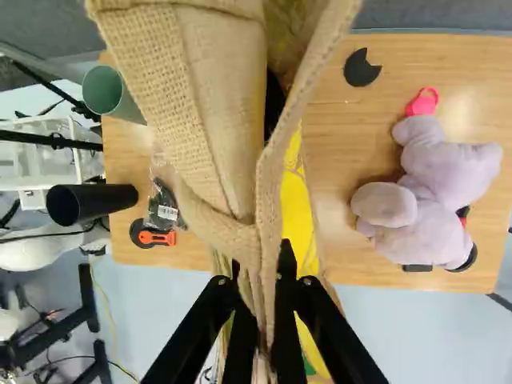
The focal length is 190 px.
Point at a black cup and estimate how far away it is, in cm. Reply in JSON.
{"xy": [81, 210], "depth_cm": 38.4}
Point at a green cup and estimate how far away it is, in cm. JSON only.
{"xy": [106, 94], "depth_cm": 37.9}
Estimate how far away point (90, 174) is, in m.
0.600
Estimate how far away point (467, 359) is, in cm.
118.7
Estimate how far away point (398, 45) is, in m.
0.411
